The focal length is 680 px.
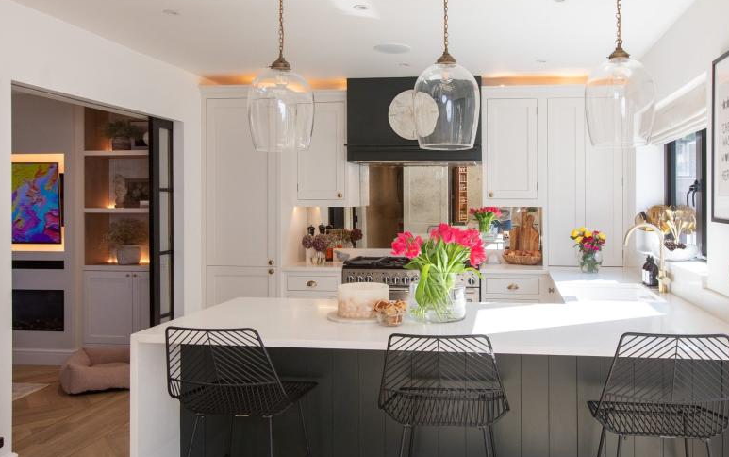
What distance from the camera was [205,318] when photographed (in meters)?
3.11

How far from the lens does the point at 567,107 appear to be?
5.47 meters

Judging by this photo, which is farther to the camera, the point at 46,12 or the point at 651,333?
the point at 46,12

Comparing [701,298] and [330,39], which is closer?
[701,298]

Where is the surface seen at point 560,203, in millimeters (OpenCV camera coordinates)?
(1575, -202, 5525)

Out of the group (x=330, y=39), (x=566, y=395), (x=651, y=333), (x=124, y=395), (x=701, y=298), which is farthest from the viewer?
(x=124, y=395)

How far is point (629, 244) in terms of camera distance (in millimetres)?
5347

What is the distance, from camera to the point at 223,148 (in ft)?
18.6

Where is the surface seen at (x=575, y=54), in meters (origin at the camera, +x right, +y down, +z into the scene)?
(1.48, -1.22, 4.80)

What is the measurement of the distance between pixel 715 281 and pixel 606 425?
1242 millimetres

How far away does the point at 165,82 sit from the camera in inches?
200

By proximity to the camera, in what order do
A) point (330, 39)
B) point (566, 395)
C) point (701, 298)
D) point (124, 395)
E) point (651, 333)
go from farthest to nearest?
point (124, 395) > point (330, 39) > point (701, 298) > point (566, 395) > point (651, 333)

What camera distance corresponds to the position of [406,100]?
3.21 m

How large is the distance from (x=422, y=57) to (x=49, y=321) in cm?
408

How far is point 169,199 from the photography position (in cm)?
536

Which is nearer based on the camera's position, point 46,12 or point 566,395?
point 566,395

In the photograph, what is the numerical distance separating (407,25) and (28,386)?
4079 mm

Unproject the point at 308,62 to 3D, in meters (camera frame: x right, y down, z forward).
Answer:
(-0.41, -1.23, 5.01)

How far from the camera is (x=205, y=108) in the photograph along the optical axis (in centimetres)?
566

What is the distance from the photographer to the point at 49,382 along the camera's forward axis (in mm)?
5515

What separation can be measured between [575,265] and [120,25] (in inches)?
150

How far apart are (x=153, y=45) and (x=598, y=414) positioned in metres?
3.57

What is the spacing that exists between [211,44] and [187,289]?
2024 millimetres
